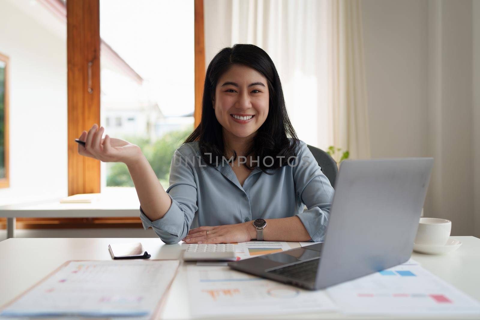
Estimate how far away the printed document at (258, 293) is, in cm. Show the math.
Edges: (188, 299), (330, 299)
True size ≈ 23.6 cm
Apparent size = 330 − 188 = 142 px
Focal length ≈ 370 px
Distance from the camera = focal length × true size / apparent size = 370 × 23.6 / 142 = 61.5 cm
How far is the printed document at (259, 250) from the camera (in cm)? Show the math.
Edges: (235, 252), (288, 243)
True size ≈ 14.0 cm
Apparent size = √((288 − 235)² + (252 − 243)²) = 54 px
Distance from the camera = focal length × true size / apparent size = 370 × 14.0 / 54 = 95.9 cm
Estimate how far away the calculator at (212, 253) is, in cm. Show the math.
Edges: (182, 252), (235, 252)
True size ≈ 11.5 cm
Apparent size = 235 − 182 = 53 px
Distance from the camera = focal length × true size / apparent size = 370 × 11.5 / 53 = 80.3 cm
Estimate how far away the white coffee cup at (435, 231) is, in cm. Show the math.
Edges: (417, 231), (451, 231)
True size ≈ 8.4 cm
Apparent size = 451 − 417 = 34 px
Distance from the camera = focal length × true size / apparent size = 370 × 8.4 / 34 = 91.4 cm
